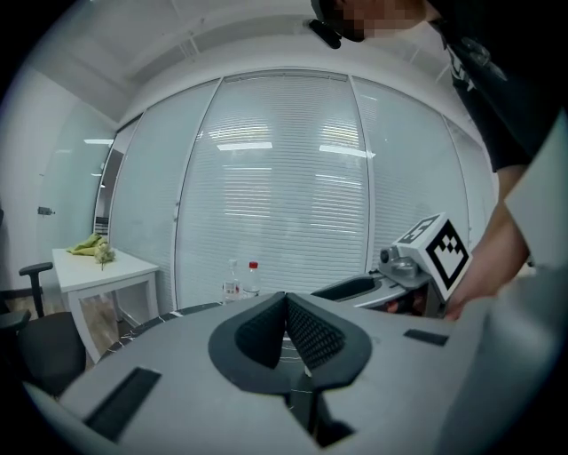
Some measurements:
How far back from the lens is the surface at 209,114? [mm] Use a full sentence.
The surface at 209,114 sits 752 mm from the camera.
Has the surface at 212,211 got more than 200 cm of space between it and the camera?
no
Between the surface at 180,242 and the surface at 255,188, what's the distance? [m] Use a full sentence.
From the surface at 180,242 to the surface at 255,188 it is 0.570 m.
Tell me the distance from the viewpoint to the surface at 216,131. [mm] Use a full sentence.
The range from the camera to the surface at 216,131 is 739 mm.
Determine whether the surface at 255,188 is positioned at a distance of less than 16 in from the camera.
no
